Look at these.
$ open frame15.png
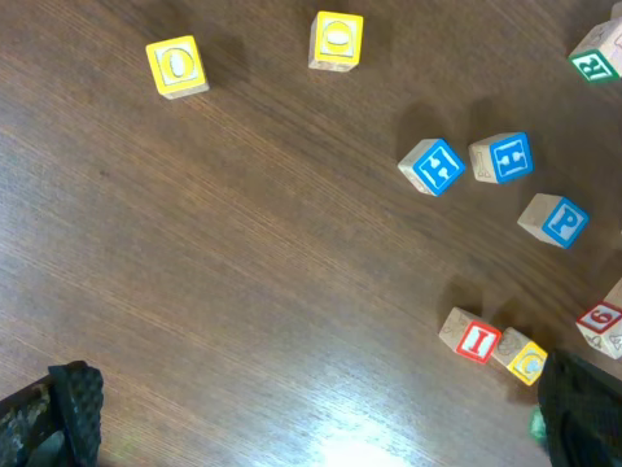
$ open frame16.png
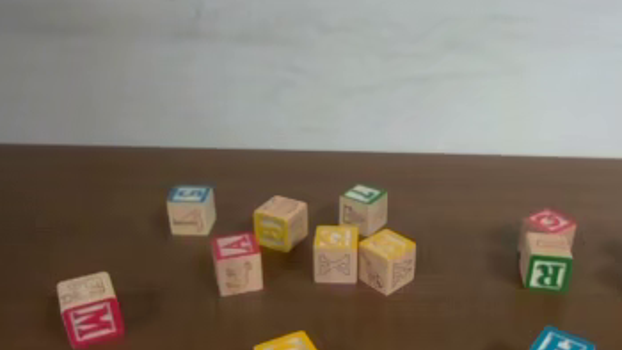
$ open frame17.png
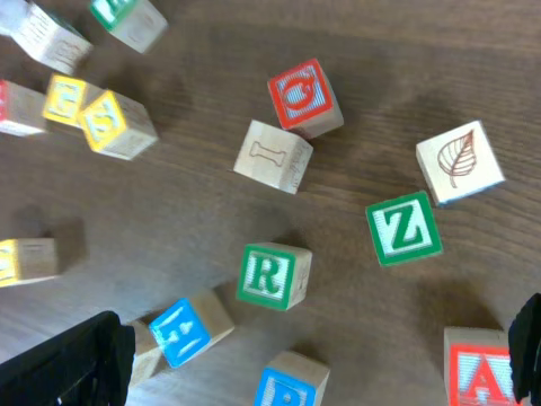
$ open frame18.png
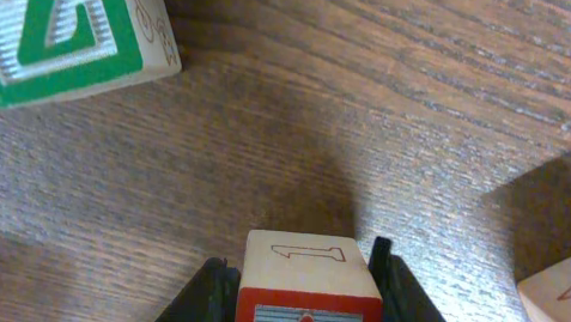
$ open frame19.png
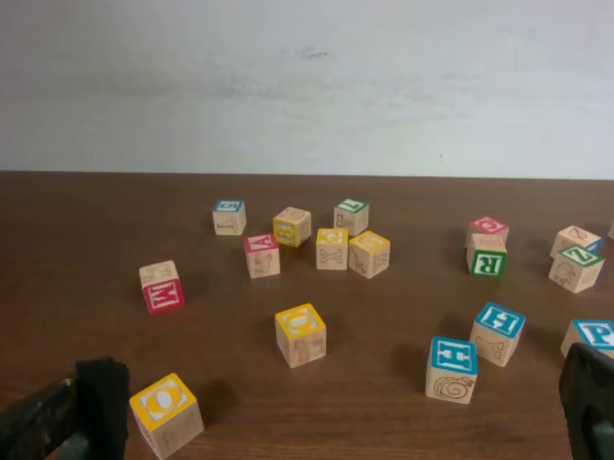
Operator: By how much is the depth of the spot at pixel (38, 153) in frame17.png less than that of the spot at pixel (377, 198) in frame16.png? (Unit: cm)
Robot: 15.4
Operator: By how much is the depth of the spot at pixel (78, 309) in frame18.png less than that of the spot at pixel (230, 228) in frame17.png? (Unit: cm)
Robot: 12.7
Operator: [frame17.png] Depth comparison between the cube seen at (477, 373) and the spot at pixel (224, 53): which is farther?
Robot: spot at pixel (224, 53)
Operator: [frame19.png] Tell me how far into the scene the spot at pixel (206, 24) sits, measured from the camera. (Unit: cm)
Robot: 53.5
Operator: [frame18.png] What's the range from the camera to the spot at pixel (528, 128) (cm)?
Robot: 10.6
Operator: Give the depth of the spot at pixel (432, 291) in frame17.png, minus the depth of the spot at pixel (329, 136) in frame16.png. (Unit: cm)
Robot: -43.2
